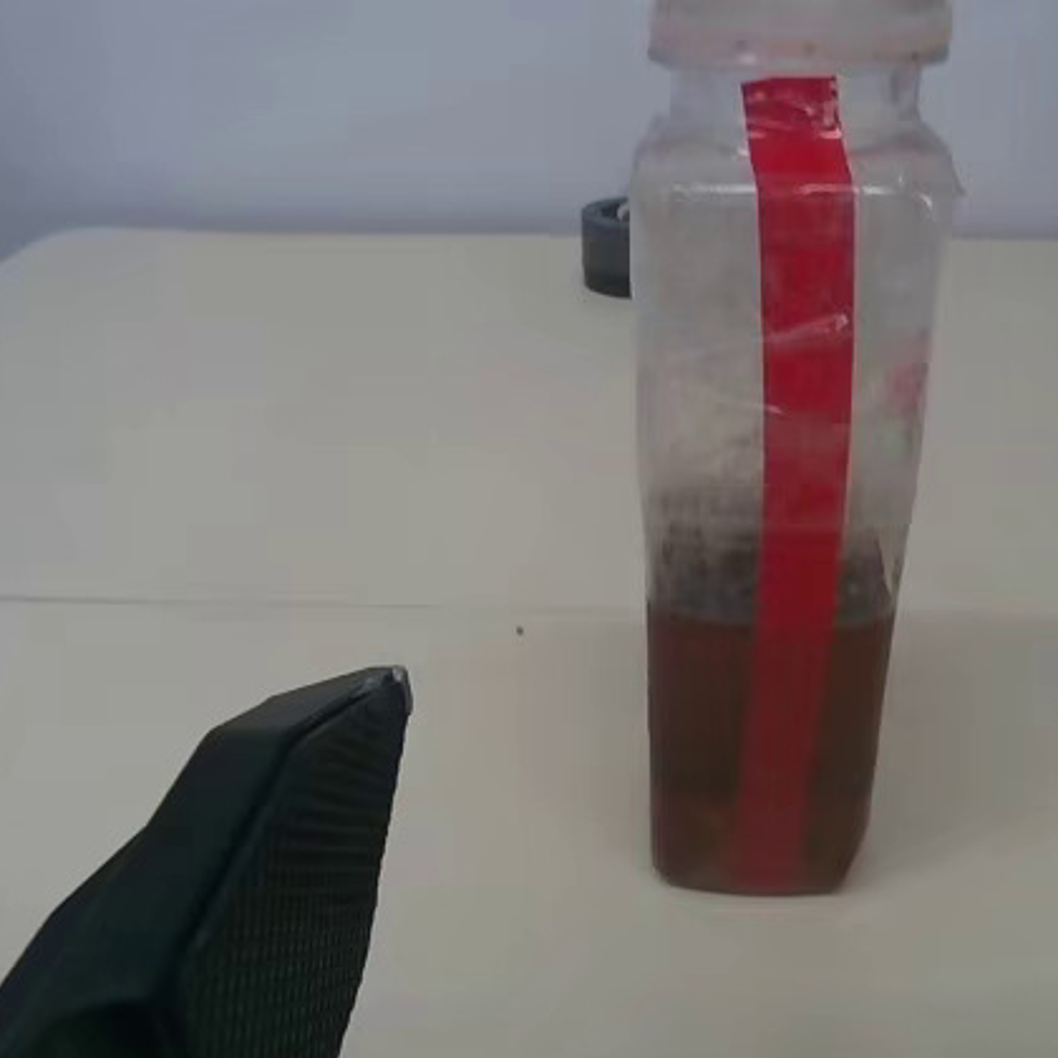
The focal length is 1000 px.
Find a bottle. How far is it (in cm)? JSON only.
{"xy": [797, 190], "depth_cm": 13.0}
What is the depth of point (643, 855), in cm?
21.2
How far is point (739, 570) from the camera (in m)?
0.158
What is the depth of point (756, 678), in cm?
16.7
